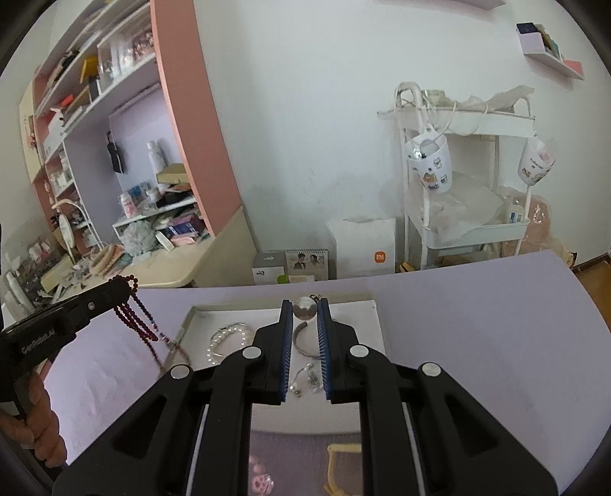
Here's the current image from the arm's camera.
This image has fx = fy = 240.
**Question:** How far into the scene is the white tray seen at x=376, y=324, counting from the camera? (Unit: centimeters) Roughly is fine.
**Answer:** approximately 28 centimeters

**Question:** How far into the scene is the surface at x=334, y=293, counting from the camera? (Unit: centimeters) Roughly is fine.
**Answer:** approximately 33 centimeters

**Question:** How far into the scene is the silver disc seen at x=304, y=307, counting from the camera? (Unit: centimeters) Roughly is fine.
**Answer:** approximately 12 centimeters

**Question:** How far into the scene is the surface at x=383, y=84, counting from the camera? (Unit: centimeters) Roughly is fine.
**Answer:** approximately 57 centimeters

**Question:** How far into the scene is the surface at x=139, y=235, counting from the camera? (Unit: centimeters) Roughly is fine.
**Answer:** approximately 63 centimeters

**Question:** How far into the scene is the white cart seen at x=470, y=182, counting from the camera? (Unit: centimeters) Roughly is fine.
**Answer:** approximately 45 centimeters

